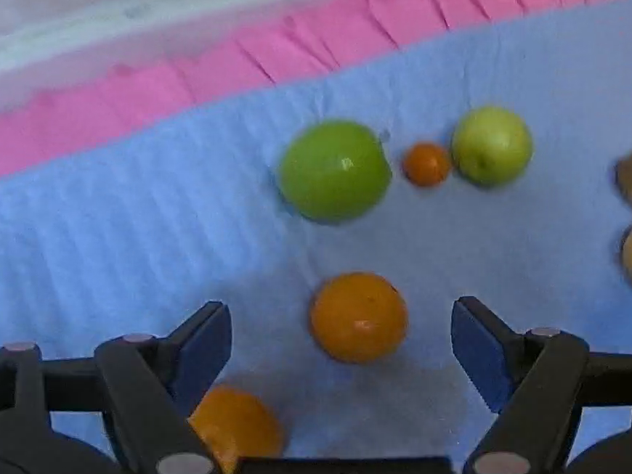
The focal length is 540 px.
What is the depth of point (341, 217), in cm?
26.3
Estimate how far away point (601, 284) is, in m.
0.280
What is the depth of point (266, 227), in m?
0.261
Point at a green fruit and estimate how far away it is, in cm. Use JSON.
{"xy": [333, 171], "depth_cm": 24.9}
